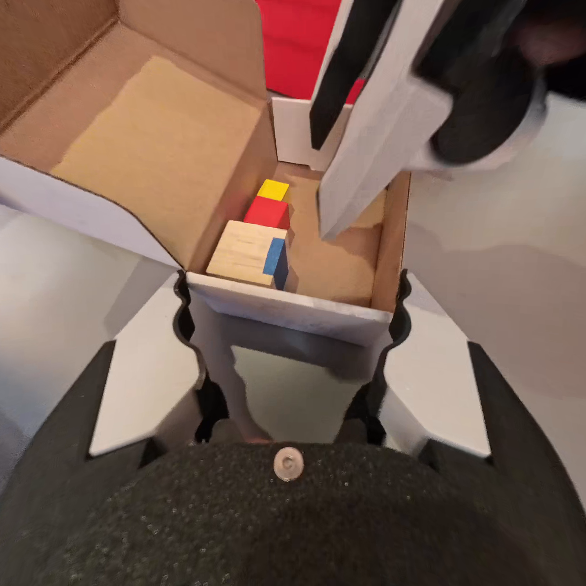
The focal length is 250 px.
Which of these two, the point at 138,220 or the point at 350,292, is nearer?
the point at 138,220

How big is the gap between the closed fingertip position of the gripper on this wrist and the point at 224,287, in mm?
48

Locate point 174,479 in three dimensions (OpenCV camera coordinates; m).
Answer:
(-0.023, 0.036, 0.047)

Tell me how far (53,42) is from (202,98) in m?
0.075

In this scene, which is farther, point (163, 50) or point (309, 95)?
point (309, 95)

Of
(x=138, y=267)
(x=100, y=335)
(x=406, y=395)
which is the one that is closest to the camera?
(x=406, y=395)

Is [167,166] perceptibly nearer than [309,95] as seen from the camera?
Yes

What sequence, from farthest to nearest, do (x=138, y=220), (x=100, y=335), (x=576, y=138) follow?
(x=576, y=138)
(x=100, y=335)
(x=138, y=220)

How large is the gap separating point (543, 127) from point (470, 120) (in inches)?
10.56

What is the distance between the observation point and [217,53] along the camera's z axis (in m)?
0.160

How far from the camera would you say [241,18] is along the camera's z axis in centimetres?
14.4

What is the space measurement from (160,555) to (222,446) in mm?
17

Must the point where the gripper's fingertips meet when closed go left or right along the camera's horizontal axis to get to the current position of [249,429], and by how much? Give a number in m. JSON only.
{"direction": "left", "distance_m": 0.025}

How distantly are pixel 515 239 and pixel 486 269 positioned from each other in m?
0.038

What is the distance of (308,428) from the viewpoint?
0.467 ft

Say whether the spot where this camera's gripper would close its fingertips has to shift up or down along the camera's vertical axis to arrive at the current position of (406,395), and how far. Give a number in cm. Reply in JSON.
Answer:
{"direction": "down", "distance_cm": 4.2}

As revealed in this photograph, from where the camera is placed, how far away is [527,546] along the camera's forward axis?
0.140ft

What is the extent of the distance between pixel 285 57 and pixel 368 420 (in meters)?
0.315

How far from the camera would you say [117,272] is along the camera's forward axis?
0.626ft

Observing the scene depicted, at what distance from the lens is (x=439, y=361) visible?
0.077 meters

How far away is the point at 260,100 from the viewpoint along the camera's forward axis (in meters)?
0.177

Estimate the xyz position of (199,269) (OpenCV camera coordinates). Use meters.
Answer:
(-0.052, -0.013, 0.137)

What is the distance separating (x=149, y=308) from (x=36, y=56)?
149 mm

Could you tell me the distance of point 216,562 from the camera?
0.126 ft

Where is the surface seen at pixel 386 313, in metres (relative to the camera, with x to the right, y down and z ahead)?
(0.043, 0.009, 0.112)

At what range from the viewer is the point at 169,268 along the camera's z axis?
0.191 meters

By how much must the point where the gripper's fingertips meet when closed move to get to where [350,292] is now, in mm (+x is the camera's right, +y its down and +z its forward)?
(40, 14, 20)
